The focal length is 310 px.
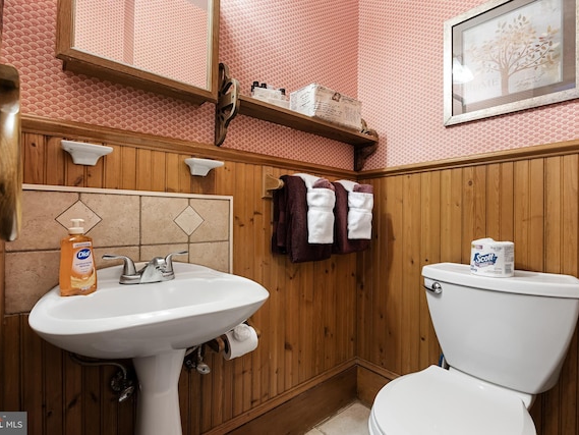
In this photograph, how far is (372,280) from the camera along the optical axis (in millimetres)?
1650

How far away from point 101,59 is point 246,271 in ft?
2.79

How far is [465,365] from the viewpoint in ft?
3.67

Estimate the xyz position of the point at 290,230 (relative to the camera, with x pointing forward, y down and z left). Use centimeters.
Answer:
(127, 6, 0)

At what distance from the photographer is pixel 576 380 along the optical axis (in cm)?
109

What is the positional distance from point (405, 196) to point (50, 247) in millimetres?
1436

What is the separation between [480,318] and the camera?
1064mm

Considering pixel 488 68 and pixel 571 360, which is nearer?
pixel 571 360

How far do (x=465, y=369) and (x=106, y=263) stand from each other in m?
1.28

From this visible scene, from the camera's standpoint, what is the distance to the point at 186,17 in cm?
105

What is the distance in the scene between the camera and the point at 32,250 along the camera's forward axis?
0.81 meters

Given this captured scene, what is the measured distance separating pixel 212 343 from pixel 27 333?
50cm

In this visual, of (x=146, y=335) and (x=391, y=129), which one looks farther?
(x=391, y=129)

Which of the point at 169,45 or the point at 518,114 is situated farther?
the point at 518,114

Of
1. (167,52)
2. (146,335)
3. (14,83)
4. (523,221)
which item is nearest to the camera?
(14,83)

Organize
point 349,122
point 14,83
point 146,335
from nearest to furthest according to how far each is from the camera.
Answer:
point 14,83 → point 146,335 → point 349,122

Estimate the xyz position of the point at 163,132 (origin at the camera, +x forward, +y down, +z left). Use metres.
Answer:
(1.06, -0.29, 0.44)

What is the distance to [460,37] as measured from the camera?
1.37 metres

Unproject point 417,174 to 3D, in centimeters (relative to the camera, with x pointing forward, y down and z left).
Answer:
(149, -21, -62)

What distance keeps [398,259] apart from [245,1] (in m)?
1.36

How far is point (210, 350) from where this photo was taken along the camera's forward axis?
44.8 inches

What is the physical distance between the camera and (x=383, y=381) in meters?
1.58

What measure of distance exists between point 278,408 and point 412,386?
0.65 meters
